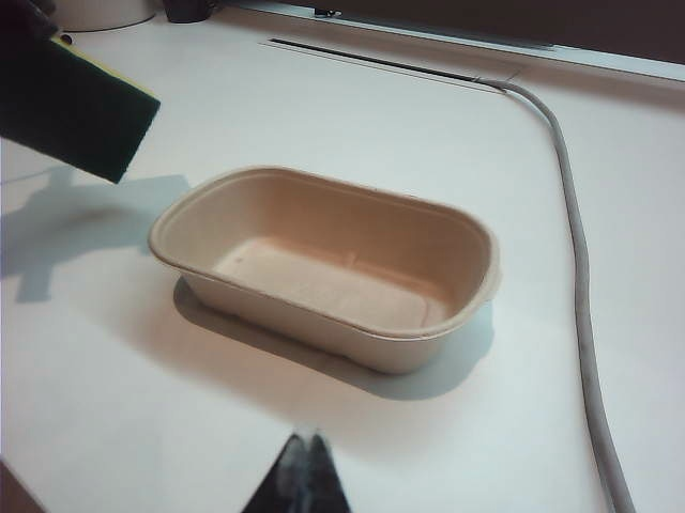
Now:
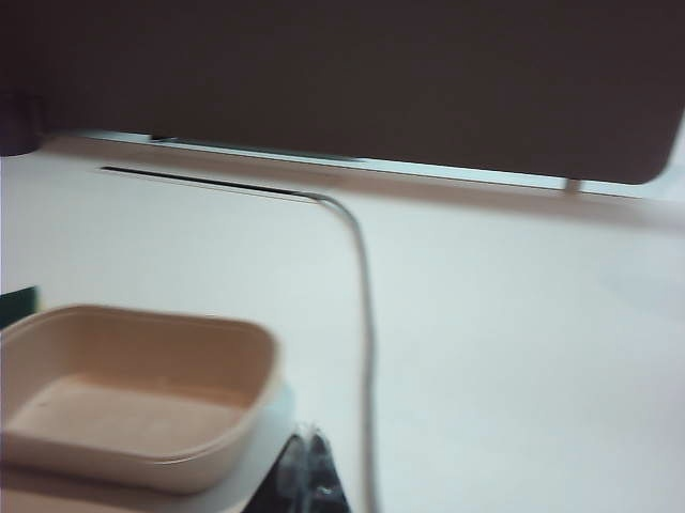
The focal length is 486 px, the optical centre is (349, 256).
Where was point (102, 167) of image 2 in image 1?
[269, 39]
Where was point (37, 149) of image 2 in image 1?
[208, 18]
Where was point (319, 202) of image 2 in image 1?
[504, 92]
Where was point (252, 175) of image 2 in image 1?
[424, 58]
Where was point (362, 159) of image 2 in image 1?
[552, 48]
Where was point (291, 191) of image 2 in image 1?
[470, 78]
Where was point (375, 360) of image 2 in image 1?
[586, 274]
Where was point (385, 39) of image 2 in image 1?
out of view
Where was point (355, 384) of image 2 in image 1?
[564, 296]
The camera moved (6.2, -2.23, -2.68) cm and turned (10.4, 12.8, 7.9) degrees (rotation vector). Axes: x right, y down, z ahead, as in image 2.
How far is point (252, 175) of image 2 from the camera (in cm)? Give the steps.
In image 1: (424, 58)
Lens distortion: small
Without the rotation = (424, 58) rotated by (-10.4, -12.8, -7.9) degrees = (293, 155)
Disparity in x = 293 - 252 = 41 px
Pixels from centre = 293 - 349 = -56 px
Depth = (focal length · move right - pixels from centre · move ahead) / disparity = (486 · 6.2 - (-56) · (-2.68)) / 41 = (3013.2 - 150.08) / 41 = 2863.12 / 41 = 69.8 cm
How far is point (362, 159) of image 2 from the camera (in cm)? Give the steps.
In image 1: (552, 48)
Lens distortion: small
Without the rotation = (552, 48) rotated by (-10.4, -12.8, -7.9) degrees = (405, 139)
Disparity in x = 405 - 362 = 43 px
Pixels from centre = 405 - 349 = 56 px
Depth = (focal length · move right - pixels from centre · move ahead) / disparity = (486 · 6.2 - 56 · (-2.68)) / 43 = (3013.2 - (-150.08)) / 43 = 3163.28 / 43 = 73.6 cm
